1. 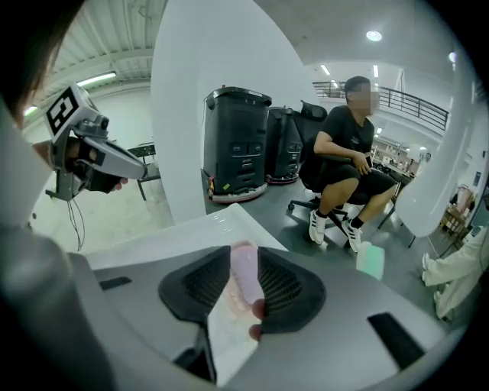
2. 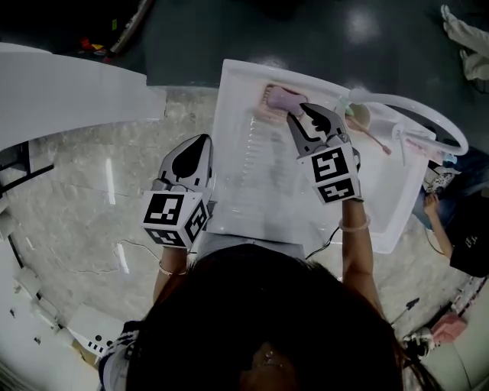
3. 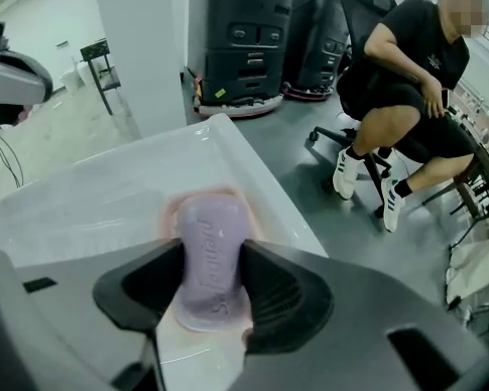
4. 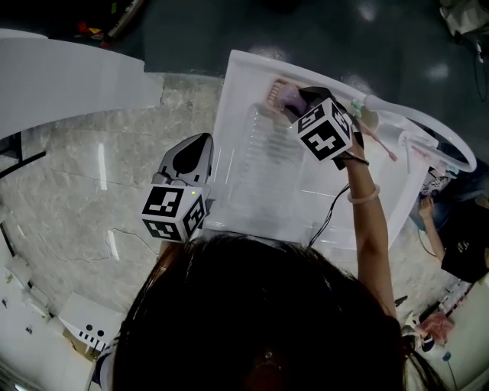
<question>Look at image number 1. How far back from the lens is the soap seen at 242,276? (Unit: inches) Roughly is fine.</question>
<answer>6</answer>
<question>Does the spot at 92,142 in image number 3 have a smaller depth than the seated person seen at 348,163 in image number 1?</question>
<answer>nope</answer>
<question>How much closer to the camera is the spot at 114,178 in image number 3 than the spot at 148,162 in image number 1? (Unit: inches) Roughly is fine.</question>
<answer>81</answer>
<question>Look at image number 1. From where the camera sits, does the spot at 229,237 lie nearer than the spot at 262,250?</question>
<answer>nope</answer>
